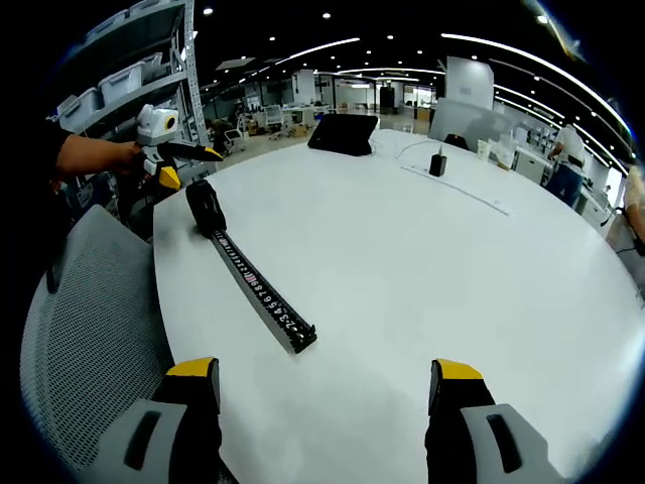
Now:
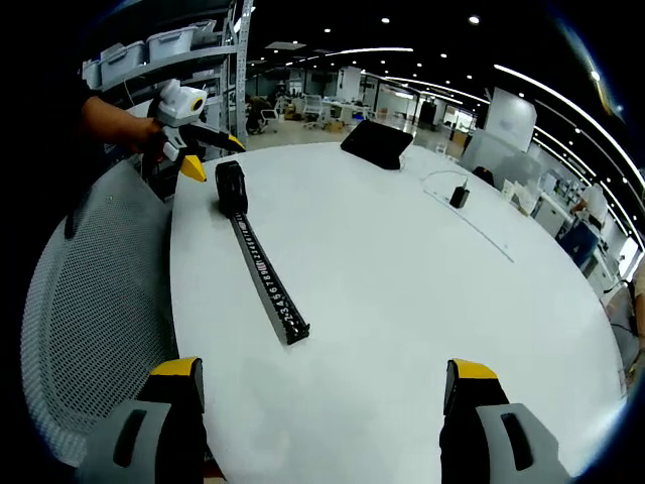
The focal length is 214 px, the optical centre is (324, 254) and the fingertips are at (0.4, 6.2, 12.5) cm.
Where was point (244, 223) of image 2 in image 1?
[225, 239]
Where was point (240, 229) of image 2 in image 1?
[222, 246]
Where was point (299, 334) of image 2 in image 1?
[306, 339]
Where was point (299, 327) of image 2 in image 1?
[304, 331]
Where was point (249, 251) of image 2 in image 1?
[235, 265]
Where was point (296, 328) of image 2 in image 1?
[301, 333]
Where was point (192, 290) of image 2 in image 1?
[184, 317]
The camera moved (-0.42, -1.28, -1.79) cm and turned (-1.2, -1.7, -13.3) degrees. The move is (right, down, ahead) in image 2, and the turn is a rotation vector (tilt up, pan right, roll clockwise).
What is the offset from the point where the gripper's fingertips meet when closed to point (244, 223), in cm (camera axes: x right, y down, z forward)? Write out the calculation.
In image 1: (225, 239)
Lens distortion: too large to triangulate
Estimated depth ≈ 31.4 cm
Right of the camera ≈ -12.5 cm
Down from the camera ≈ -4.9 cm
From the fingertips = (right, down, depth) - fingertips = (-12.5, -4.9, 31.4) - (0.4, 6.2, 12.5) = (-12.9, -11.1, 18.9) cm
Between the fingers? no
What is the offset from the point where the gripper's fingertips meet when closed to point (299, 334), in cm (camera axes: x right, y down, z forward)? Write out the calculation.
In image 1: (306, 339)
Lens distortion: small
With the camera's turn undone = (306, 339) rotated by (1.2, 1.7, 13.3) degrees = (294, 328)
Parallax in y = 328 - 334 = -6 px, too small to triangulate
Estimated depth ≈ 19.4 cm
Right of the camera ≈ -2.4 cm
Down from the camera ≈ 7.6 cm
From the fingertips = (right, down, depth) - fingertips = (-2.4, 7.6, 19.4) - (0.4, 6.2, 12.5) = (-2.8, 1.4, 6.9) cm
Between the fingers? no
